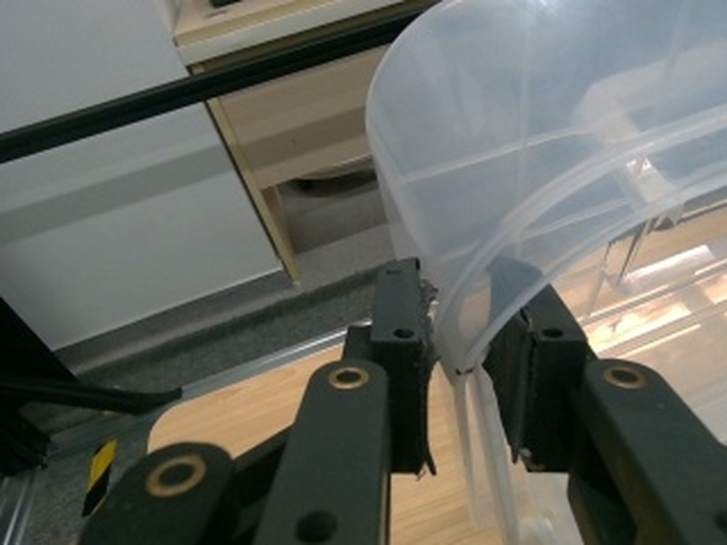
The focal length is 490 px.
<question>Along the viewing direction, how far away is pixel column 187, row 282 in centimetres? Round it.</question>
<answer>145</answer>
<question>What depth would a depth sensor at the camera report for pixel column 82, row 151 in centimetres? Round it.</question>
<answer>119</answer>
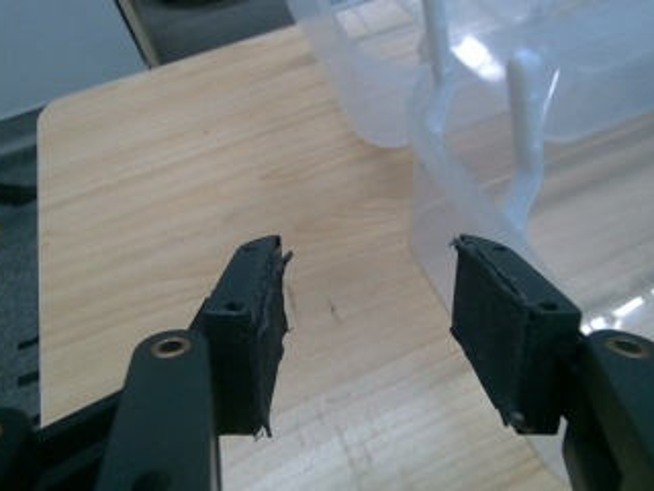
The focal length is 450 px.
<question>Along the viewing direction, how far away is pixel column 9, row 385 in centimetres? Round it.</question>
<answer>88</answer>
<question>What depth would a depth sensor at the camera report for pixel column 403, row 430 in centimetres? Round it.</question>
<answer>22</answer>
